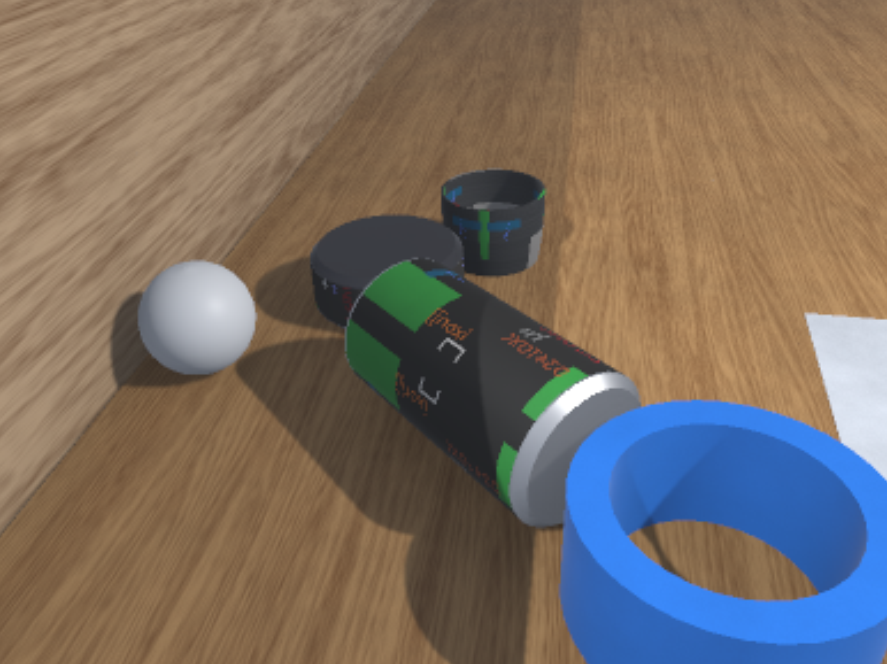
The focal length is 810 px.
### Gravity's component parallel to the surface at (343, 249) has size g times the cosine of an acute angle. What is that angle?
90 degrees.

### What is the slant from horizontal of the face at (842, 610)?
0 degrees.

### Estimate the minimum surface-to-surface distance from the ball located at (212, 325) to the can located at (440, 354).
6 centimeters.

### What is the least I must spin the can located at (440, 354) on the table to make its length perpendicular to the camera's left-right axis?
36 degrees.

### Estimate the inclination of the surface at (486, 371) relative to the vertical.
56 degrees.

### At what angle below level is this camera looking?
33 degrees.

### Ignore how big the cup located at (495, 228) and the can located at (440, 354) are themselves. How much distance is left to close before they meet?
8 centimeters.

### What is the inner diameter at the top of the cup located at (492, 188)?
6 centimeters.

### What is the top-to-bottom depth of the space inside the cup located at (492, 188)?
4 centimeters.

